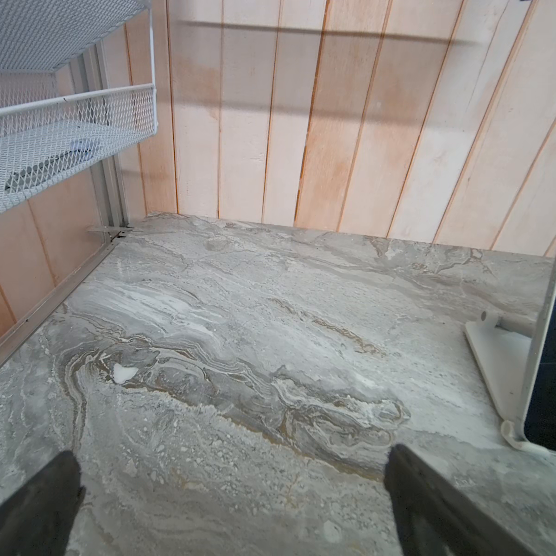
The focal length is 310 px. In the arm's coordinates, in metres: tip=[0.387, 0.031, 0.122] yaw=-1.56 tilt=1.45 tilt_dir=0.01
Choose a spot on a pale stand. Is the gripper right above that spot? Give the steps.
Pale stand: pixel (498, 334)
Going straight down, the gripper lands: below the picture
Gap right in the picture: about 0.259 m
Gap up in the picture: about 0.170 m
Picture right, in the arm's axes = (cos(yaw), sin(yaw)) = (cos(-1.56), sin(-1.56)) = (0.011, -1.000)
Picture up, in the arm's axes = (-sin(yaw), cos(yaw)) = (1.000, 0.011)
Move = gap right * picture right + gap up * picture up = 0.259 * (0.011, -1.000) + 0.170 * (1.000, 0.011) = (0.173, -0.257) m
Target = tip + move = (0.387, 0.031) + (0.173, -0.257) = (0.560, -0.226) m
Distance to move = sqrt(0.173^2 + (-0.257)^2) = 0.310 m
Lined up (within 0.02 m)? 0.310 >= 0.02, so no
